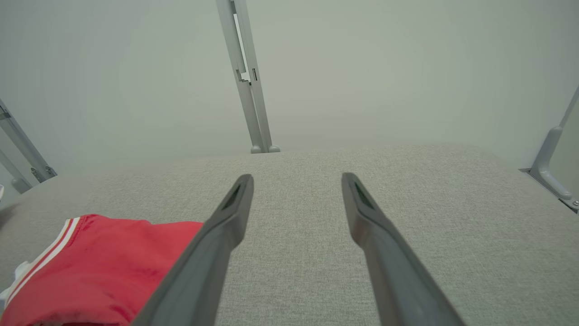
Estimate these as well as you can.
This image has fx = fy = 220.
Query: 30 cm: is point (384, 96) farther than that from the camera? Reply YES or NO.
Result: YES.
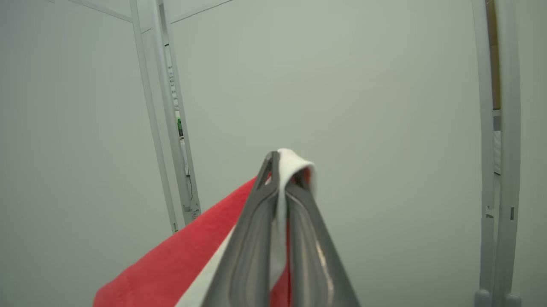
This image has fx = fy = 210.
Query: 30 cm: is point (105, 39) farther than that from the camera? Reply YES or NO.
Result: YES.
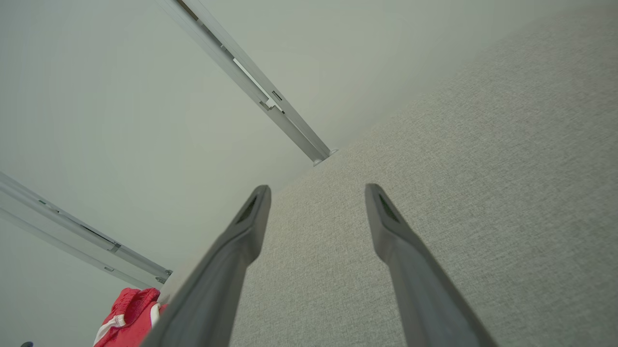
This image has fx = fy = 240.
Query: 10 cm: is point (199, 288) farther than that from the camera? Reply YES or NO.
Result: NO.
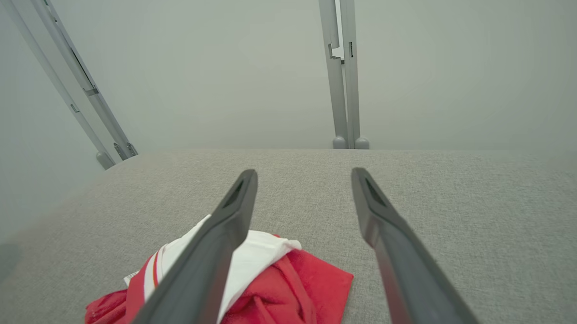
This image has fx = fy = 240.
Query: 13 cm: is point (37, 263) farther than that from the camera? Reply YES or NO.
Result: YES.
